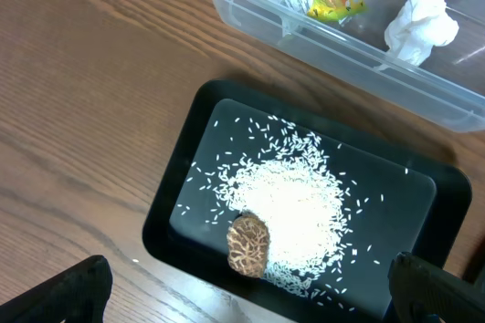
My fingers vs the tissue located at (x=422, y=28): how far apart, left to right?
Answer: Right 16.1 cm.
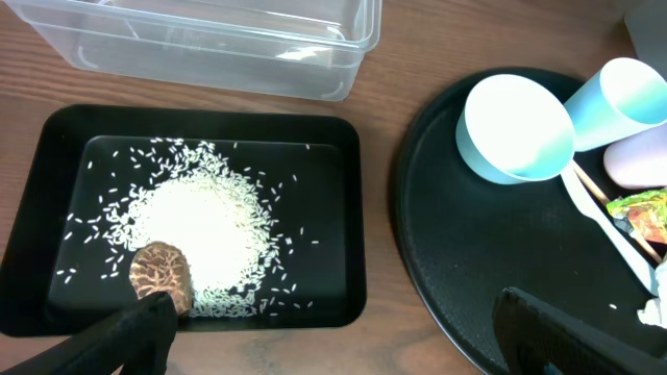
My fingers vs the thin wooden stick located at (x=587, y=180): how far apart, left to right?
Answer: Right 28.0 cm.
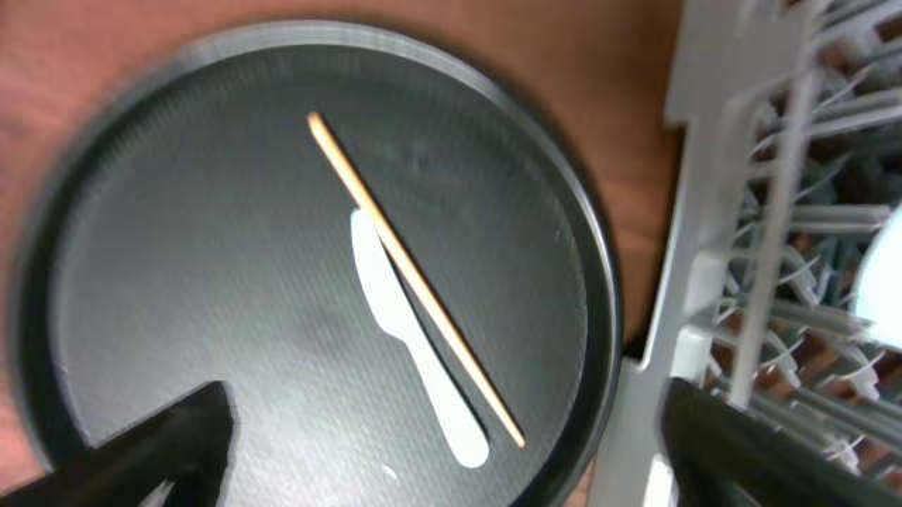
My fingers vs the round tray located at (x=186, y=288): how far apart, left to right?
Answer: Left 16.2 cm.
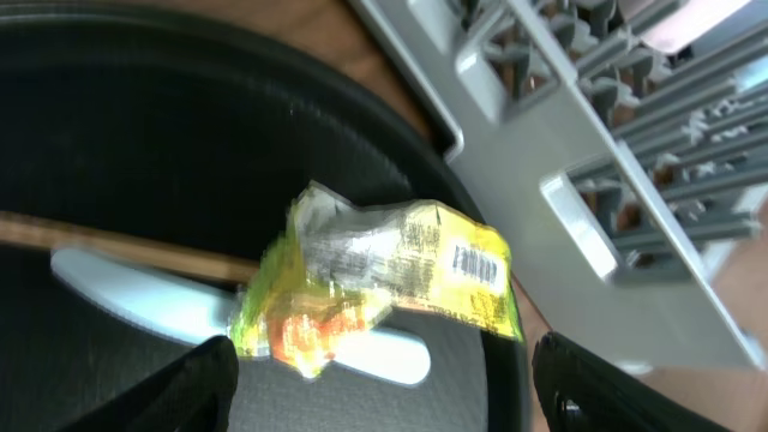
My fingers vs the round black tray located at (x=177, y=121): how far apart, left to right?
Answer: Left 10.1 cm.
